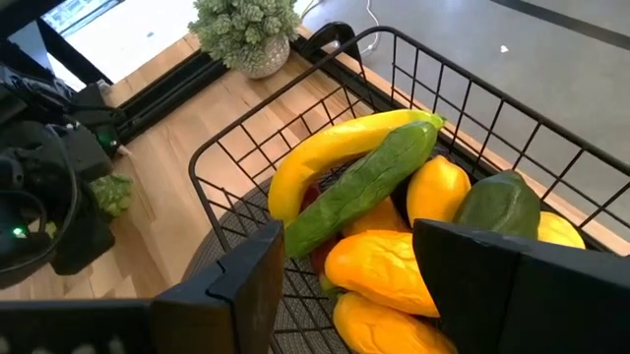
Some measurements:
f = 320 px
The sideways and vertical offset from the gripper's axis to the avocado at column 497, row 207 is 9.8 centimeters right and 3.1 centimeters down.
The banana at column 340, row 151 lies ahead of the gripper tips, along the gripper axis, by 18.4 centimeters.
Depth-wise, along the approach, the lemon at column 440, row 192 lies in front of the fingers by 12.1 centimeters.
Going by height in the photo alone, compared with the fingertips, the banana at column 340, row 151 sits higher.
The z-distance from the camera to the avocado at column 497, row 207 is 19.7 centimeters.
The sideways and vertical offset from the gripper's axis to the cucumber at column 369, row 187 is 2.6 centimeters right and 3.8 centimeters down.
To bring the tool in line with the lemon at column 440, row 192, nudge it right.
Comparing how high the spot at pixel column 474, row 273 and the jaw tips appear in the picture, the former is lower.
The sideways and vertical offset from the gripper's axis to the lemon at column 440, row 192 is 7.7 centimeters right and 3.7 centimeters down.
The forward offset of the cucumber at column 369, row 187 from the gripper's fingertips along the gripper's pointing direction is 13.3 centimeters.
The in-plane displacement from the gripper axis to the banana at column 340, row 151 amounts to 0.5 centimeters right and 2.4 centimeters down.
